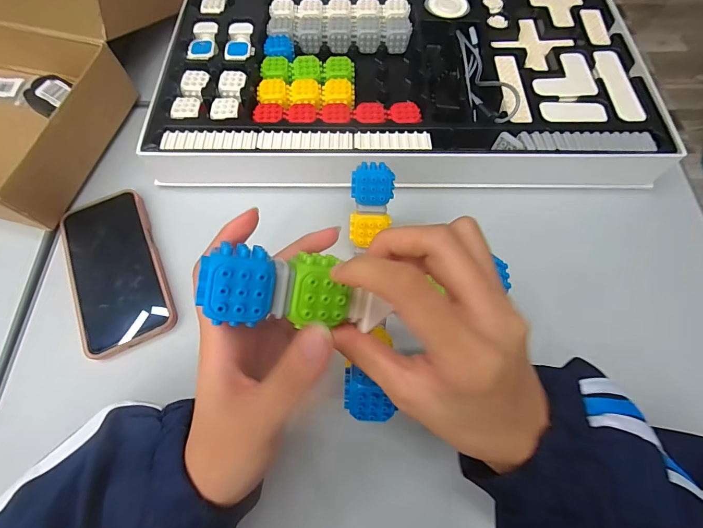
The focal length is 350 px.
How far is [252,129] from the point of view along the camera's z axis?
36.3cm

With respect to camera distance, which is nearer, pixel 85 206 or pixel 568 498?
pixel 568 498

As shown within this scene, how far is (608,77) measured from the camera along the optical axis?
39.5 centimetres

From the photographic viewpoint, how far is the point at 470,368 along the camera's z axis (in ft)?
0.459

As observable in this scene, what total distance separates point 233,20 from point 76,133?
230mm

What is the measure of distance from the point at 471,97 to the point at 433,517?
40.5cm

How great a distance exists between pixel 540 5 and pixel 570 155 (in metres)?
0.234

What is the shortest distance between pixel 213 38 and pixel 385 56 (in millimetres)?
217

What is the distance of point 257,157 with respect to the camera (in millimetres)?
357

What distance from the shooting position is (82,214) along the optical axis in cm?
36.5

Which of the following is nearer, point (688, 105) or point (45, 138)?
point (45, 138)

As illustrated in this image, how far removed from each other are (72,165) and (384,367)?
400 mm

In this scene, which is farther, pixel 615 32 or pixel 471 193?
pixel 615 32

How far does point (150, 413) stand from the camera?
0.715ft

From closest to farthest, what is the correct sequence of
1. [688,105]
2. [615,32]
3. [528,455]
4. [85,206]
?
[528,455] → [85,206] → [615,32] → [688,105]

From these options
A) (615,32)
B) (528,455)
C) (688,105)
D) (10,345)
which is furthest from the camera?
(688,105)

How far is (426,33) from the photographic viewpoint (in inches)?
16.52

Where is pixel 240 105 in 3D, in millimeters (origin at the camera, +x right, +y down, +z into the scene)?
(-123, -176, 381)

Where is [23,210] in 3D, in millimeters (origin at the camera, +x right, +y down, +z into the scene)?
(-315, -52, 325)

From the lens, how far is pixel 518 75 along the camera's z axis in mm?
399

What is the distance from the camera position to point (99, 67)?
0.361 metres

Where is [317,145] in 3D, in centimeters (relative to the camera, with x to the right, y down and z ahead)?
(-3.5, -12.3, 35.8)

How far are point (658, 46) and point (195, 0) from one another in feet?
5.809
